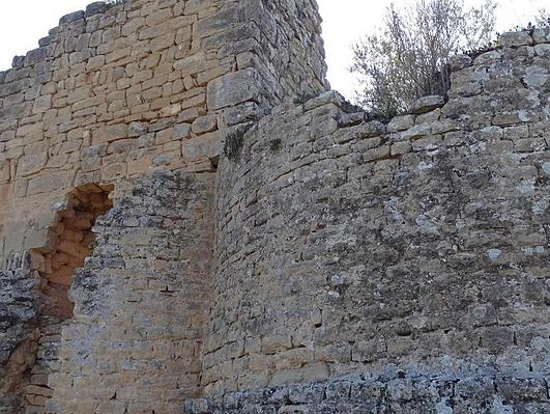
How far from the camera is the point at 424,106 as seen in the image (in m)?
4.89

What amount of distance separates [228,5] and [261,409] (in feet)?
14.8

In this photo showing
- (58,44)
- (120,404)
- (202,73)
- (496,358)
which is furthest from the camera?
(58,44)

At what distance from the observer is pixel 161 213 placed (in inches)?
267

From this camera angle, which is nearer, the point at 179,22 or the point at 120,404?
the point at 120,404

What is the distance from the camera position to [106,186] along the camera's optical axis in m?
7.45

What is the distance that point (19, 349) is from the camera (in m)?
7.00

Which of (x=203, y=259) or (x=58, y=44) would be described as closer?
(x=203, y=259)

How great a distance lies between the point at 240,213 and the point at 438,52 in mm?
3820

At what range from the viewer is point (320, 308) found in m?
4.74

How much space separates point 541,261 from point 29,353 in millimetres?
5183

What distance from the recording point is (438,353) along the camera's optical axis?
4126 mm

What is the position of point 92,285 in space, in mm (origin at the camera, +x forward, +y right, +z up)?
(6537, -1716, -744)

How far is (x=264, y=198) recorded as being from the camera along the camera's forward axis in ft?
18.5

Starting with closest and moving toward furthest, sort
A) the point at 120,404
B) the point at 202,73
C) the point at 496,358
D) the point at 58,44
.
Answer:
the point at 496,358 < the point at 120,404 < the point at 202,73 < the point at 58,44

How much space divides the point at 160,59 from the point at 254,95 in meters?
1.44

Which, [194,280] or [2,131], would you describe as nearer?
[194,280]

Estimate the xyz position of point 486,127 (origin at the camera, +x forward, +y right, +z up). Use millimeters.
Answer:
(4631, 1441, 544)

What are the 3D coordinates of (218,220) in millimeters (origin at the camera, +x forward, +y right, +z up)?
(6531, -538, -129)

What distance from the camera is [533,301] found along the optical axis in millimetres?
4047

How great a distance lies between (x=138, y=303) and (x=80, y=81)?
3076 mm

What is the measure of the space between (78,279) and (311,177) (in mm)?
2696

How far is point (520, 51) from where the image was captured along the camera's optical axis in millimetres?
4805
